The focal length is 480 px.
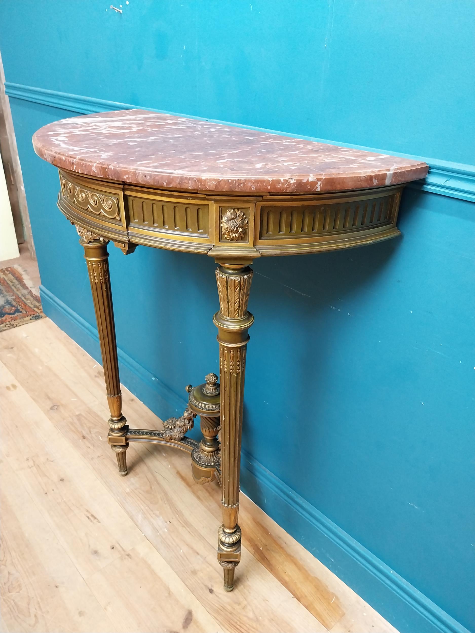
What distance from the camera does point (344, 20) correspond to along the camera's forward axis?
0.97 m

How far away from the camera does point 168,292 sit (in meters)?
1.73

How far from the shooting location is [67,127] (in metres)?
1.16

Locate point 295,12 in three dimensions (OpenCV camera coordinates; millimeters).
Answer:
(125, -660, 1045)

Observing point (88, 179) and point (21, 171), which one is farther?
point (21, 171)

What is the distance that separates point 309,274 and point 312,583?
88cm

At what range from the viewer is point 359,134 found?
40.4 inches

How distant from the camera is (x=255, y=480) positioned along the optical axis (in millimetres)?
1592

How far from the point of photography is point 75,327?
242cm

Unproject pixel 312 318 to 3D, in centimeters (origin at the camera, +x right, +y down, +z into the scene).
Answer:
(20, 0, 125)

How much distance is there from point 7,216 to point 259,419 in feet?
8.91

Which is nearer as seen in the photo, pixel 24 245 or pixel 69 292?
pixel 69 292

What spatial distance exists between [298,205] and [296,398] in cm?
70

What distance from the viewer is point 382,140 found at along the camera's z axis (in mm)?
992

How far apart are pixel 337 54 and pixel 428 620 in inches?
53.0

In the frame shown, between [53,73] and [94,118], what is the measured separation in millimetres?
767

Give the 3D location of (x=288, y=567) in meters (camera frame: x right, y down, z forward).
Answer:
(0.15, 0.74, 1.41)

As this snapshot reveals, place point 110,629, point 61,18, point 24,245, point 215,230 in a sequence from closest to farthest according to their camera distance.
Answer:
point 215,230 < point 110,629 < point 61,18 < point 24,245

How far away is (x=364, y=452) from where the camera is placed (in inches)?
49.1

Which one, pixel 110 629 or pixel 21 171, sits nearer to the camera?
pixel 110 629

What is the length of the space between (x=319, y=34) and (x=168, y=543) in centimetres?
142

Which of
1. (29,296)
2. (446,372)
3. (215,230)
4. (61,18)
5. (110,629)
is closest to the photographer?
(215,230)

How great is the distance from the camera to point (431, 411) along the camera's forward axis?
1082 mm
